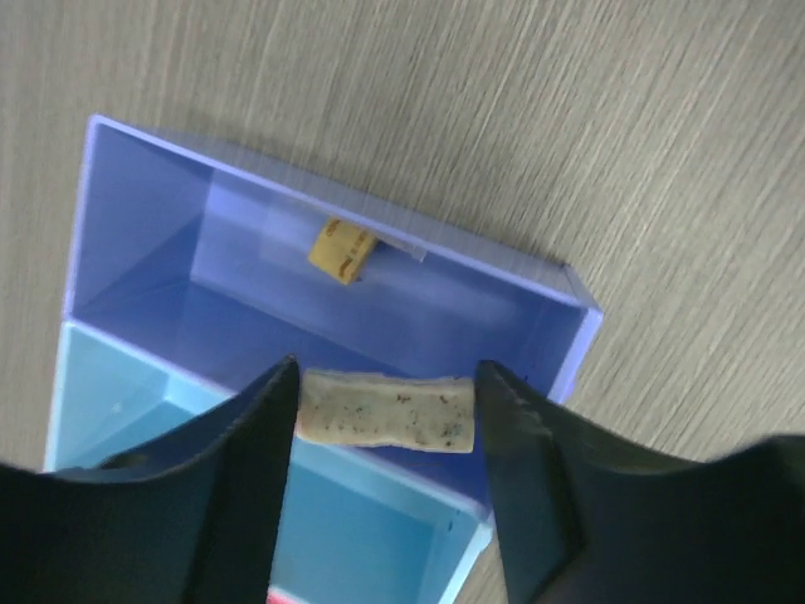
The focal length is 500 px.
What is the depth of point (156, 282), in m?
0.210
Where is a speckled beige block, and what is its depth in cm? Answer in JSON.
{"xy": [377, 410], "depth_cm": 14.3}
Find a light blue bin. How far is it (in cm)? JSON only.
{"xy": [365, 535], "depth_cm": 22.8}
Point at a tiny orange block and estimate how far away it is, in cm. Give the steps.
Pixel: (342, 249)
Edge pixels: (317, 236), (363, 261)
Size in the image = √((363 − 317)² + (261 − 236)²) = 52 px
True size ≈ 2.2 cm
Depth = focal length × true size ÷ size in the image = 500 × 2.2 ÷ 52 = 21.2 cm
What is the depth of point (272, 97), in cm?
21.2
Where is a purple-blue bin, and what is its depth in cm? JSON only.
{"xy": [132, 220], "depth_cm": 18.2}
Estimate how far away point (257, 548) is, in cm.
9.9
